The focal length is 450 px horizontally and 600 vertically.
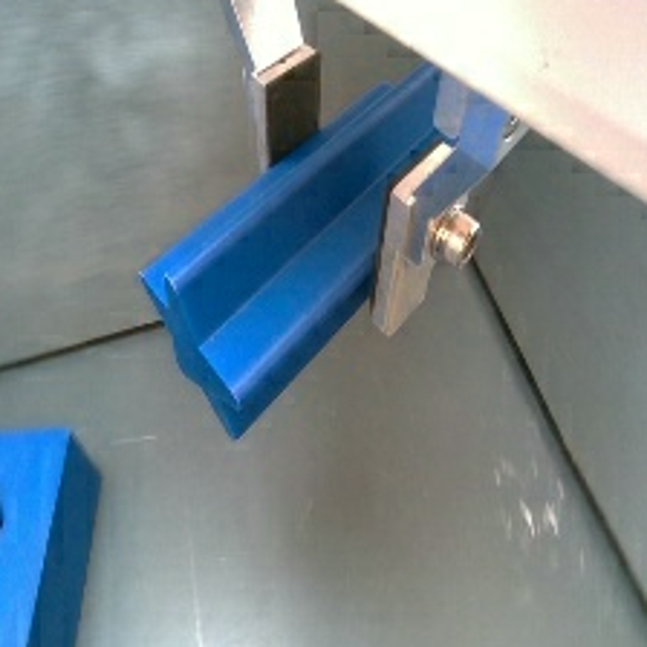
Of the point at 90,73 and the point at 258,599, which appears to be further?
the point at 90,73

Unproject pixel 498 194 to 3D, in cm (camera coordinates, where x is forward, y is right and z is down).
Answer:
(37.6, 14.3, -7.9)

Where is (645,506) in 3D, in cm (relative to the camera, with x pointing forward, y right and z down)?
(26.7, 18.9, 8.1)

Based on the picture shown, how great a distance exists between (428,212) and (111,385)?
0.919 ft

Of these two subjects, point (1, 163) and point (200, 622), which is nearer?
point (200, 622)

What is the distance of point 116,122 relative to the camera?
31.4cm

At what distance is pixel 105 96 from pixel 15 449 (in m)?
0.184

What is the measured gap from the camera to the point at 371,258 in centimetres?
13.1

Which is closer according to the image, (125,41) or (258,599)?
(258,599)

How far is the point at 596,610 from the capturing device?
0.263 metres

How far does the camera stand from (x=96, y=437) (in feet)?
0.991

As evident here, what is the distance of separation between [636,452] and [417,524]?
0.136 meters

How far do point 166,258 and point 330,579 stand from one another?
0.659 feet

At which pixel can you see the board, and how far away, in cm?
(24, 558), 21.6 cm

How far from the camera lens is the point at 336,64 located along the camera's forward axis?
1.117ft

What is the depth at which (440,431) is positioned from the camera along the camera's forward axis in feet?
1.029

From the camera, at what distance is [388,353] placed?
342 millimetres

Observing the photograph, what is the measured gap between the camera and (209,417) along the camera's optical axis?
31.3cm
